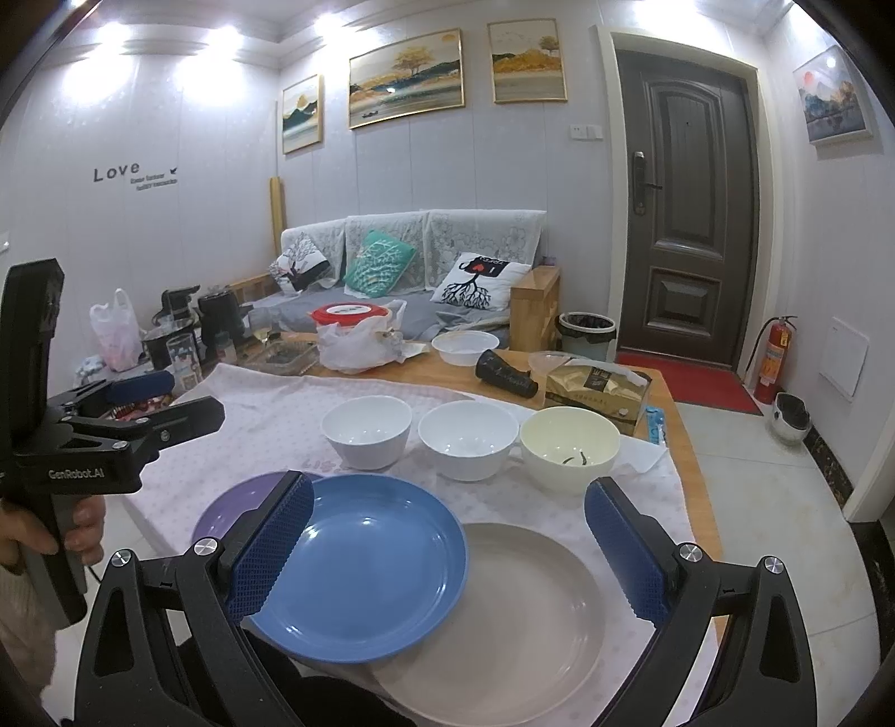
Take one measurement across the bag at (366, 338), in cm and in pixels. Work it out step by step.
True size ≈ 18.2 cm
Endpoints: (318, 350), (400, 331)
Size in the image = sqrt((400 - 318)^2 + (350 - 331)^2) = 84 px
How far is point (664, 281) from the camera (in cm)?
169.6
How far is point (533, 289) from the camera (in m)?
1.125
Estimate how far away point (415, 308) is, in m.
1.549
